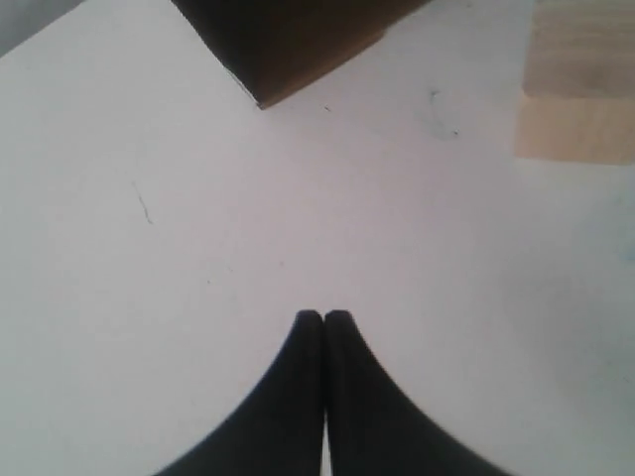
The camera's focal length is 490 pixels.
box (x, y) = [317, 64]
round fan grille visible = no
